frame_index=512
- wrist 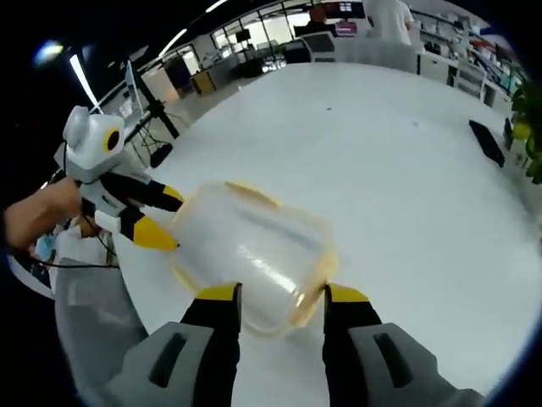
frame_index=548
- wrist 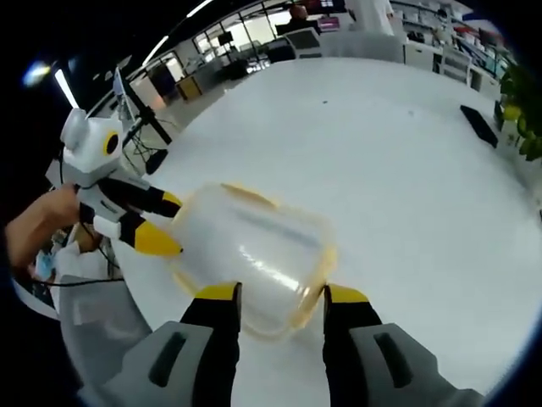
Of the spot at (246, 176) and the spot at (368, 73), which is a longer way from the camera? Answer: The spot at (368, 73)
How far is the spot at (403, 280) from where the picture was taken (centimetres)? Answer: 14.8 cm
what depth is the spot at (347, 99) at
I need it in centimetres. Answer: 36.1 cm
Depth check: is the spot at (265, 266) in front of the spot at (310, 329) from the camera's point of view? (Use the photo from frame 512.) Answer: No
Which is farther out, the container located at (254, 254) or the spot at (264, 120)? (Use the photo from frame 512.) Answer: The spot at (264, 120)
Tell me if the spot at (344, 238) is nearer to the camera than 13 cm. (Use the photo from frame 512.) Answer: No
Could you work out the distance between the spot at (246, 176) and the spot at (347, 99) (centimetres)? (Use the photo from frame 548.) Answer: 31.6 cm
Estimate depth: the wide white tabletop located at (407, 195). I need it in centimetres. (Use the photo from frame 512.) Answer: 20.1 cm
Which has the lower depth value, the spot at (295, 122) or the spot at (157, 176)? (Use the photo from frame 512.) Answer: The spot at (295, 122)
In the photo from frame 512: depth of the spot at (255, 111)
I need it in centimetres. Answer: 46.4 cm
